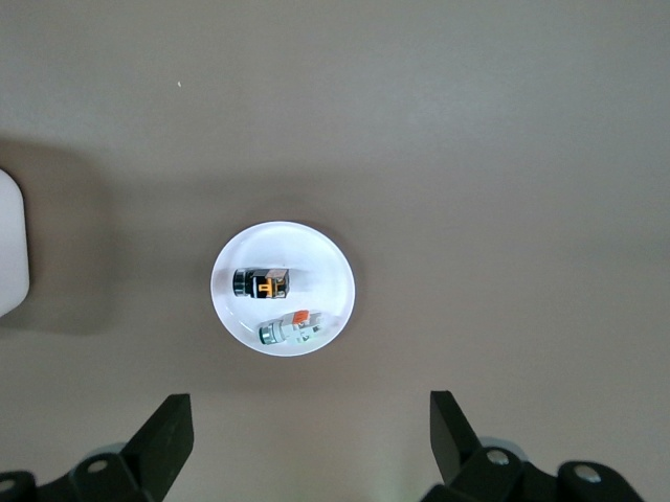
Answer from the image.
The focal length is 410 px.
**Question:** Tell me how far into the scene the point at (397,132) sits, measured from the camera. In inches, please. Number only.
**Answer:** 18.9

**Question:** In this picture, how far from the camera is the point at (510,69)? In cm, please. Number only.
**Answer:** 45.9

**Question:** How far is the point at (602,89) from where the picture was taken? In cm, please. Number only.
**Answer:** 46.2

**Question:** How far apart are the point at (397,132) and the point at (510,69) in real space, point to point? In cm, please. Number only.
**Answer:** 14.4

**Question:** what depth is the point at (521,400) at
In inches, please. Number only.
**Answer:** 22.5

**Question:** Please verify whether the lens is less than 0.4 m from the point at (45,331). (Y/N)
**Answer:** N

